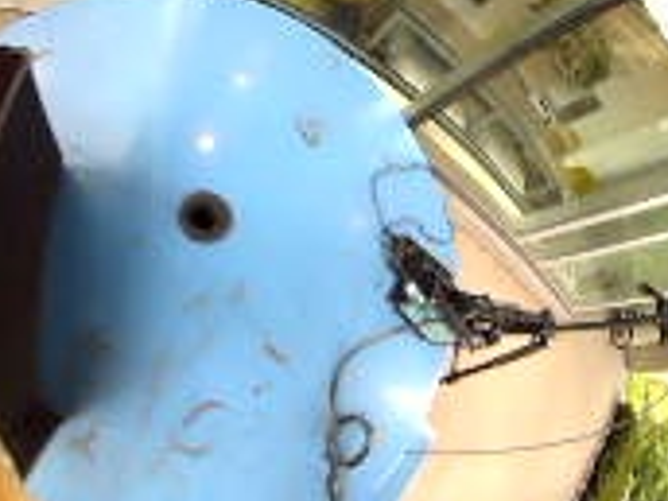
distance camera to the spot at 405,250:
48.3 cm.
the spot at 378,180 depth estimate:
53.1 cm.
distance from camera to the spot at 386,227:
51.1 cm.
